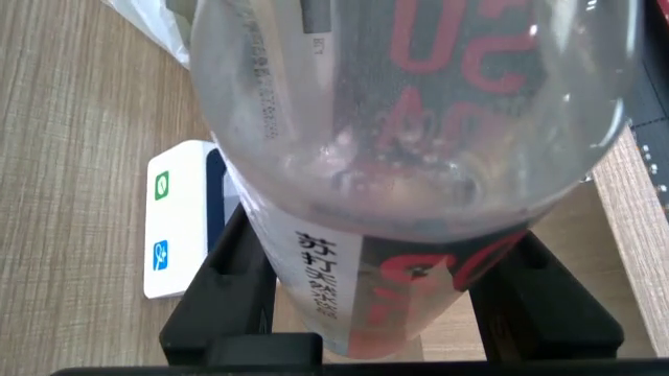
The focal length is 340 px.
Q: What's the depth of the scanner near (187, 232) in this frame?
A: 187 mm
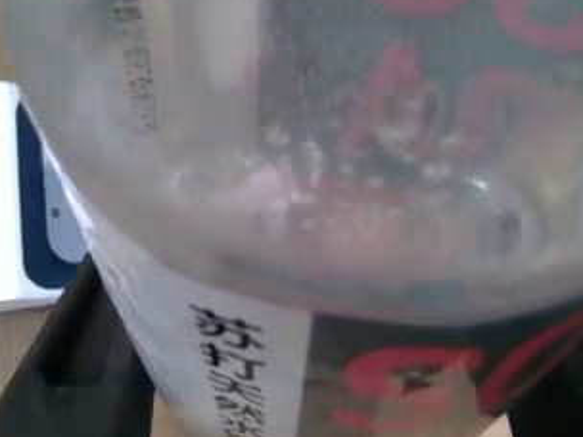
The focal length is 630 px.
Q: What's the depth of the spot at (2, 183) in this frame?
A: 235 mm
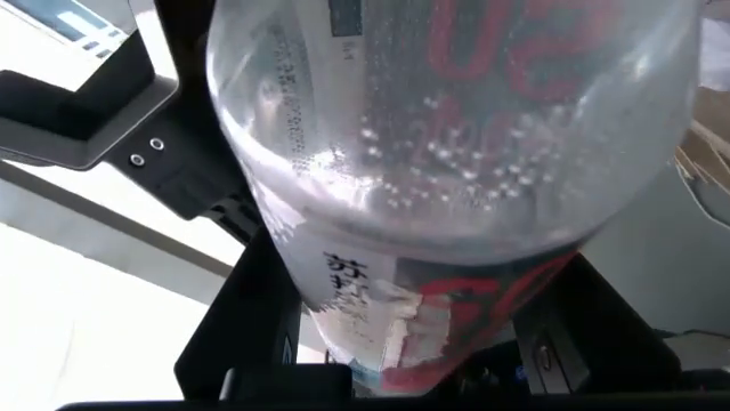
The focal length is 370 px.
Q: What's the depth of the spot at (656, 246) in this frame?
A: 1156 mm
